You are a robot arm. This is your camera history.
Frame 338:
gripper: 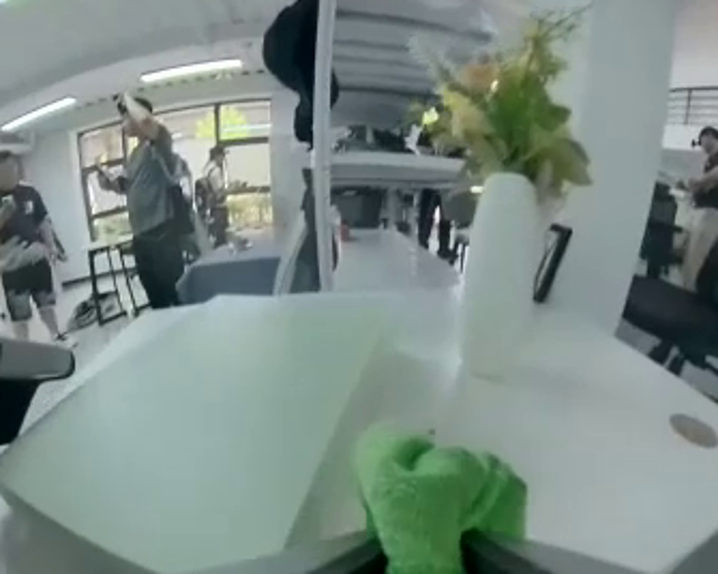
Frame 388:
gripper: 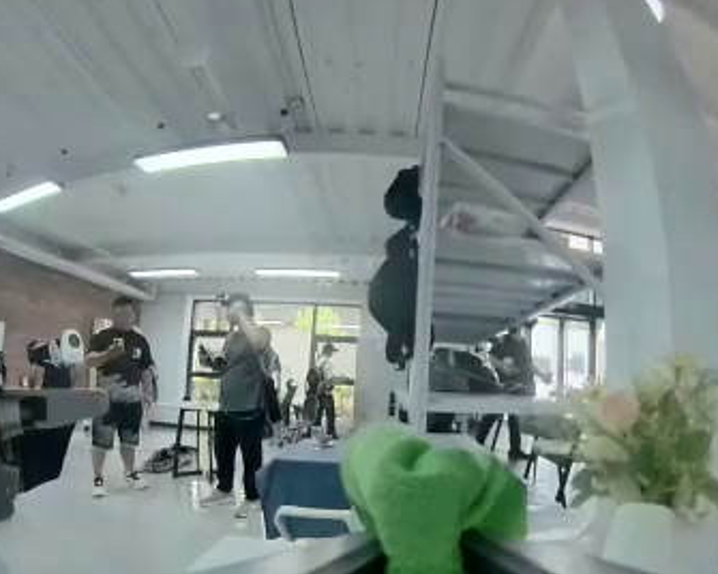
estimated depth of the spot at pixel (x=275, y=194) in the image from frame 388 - 351.2 cm
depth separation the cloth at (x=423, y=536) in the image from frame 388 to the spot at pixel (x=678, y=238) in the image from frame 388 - 38.2 cm
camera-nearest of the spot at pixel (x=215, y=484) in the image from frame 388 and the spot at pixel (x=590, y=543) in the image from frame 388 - the spot at pixel (x=590, y=543) in the image from frame 388
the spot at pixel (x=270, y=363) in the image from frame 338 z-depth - 38.2 cm
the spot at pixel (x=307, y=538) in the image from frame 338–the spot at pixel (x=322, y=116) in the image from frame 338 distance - 72.0 cm
